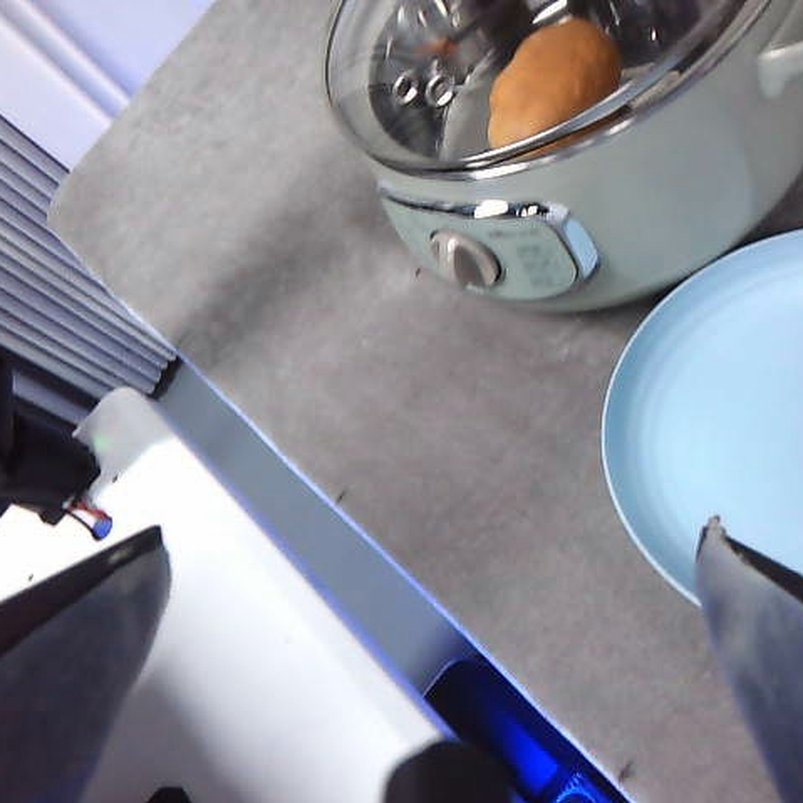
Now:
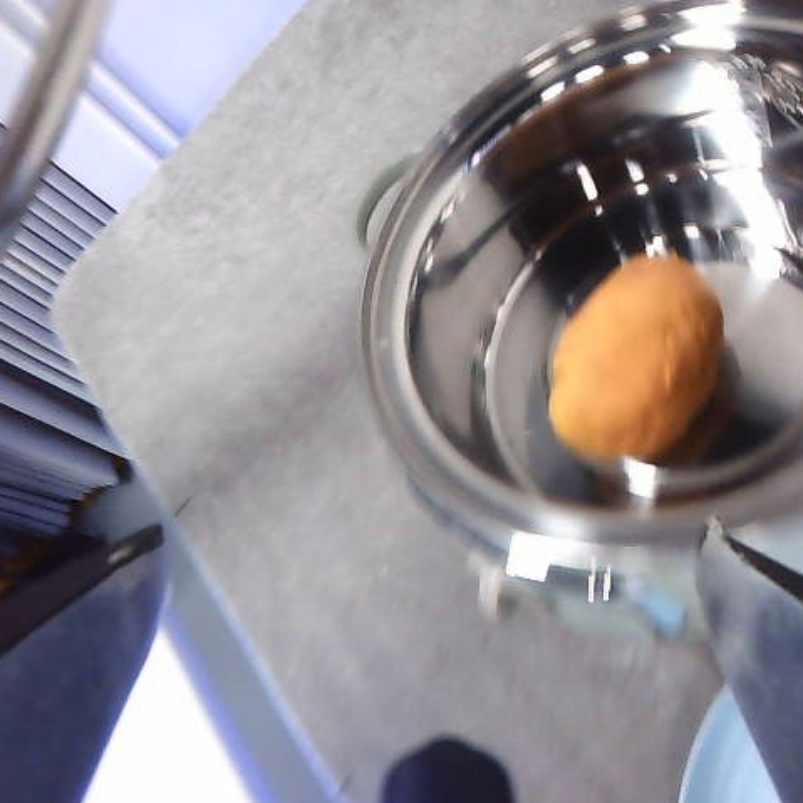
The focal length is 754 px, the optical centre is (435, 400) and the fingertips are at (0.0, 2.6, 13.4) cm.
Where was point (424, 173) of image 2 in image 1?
out of view
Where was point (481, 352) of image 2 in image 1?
[440, 117]
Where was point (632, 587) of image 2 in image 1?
[554, 220]
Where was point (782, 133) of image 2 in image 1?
out of view
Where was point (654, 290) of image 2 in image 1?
[564, 32]
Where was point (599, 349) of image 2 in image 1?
[525, 76]
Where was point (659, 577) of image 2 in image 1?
[573, 205]
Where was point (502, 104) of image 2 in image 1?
out of view
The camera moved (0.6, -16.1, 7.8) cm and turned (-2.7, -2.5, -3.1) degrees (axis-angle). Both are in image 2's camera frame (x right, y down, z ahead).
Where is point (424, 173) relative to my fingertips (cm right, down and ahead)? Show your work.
In image 1: out of view, so can't triangulate
Depth ~ 34.6 cm
Right of the camera = (x - centre x) * depth / focal length = (424 - 435) * 34.6 / 754 = -0.5 cm
Down from the camera = (y - centre y) * depth / focal length = (173 - 400) * 34.6 / 754 = -10.4 cm
Offset = (right, down, depth) - fingertips = (-0.5, -10.4, 34.6) - (0.0, 2.6, 13.4) = (-0.5, -13.0, 21.2) cm
Between the fingers? no
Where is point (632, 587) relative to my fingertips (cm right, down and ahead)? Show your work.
In image 1: (554, 220)
Lens distortion: small
Corrected for the turn = (554, 220) rotated by (2.7, 2.5, 3.1) degrees = (600, 188)
Disparity in y = 188 - 587 = -399 px
Pixels from centre = 188 - 400 = -212 px
Depth = (focal length * move down - pixels from centre * move ahead) / disparity = (754 * (-16.1) - (-212) * 7.8) / (-399) = (-12139.4 - (-1653.6)) / (-399) = -10485.8 / (-399) = 26.3 cm
Right of the camera = (x - centre x) * depth / focal length = (632 - 435) * 26.3 / 754 = 6.9 cm
Down from the camera = (y - centre y) * depth / focal length = (587 - 400) * 26.3 / 754 = 6.5 cm
Offset = (right, down, depth) - fingertips = (6.9, 6.5, 26.3) - (0.0, 2.6, 13.4) = (6.9, 3.9, 12.9) cm
Between the fingers? no
